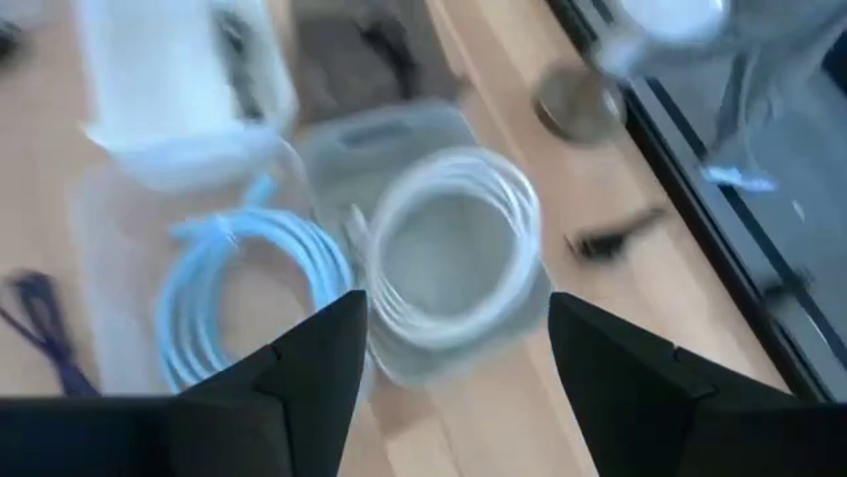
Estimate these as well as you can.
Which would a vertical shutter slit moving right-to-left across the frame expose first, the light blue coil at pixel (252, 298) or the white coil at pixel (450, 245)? the white coil
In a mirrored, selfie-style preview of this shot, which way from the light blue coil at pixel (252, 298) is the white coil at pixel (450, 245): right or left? left
